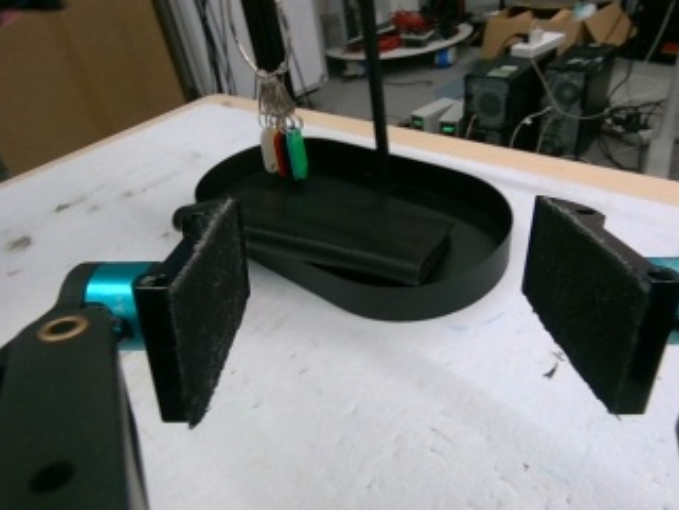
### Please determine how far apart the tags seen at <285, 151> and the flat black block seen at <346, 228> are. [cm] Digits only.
16.3

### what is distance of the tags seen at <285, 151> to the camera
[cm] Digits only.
44.6

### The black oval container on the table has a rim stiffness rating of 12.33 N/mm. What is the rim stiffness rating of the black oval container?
The rim stiffness rating of the black oval container is 12.33 N/mm.

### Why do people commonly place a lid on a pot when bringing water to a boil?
A lid traps heat and steam, which helps the water boil sooner.

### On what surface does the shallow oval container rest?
A white tabletop

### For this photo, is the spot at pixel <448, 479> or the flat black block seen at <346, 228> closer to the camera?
spot at pixel <448, 479>

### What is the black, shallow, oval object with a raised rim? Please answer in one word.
Tray

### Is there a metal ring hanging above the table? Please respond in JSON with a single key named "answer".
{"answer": "yes"}

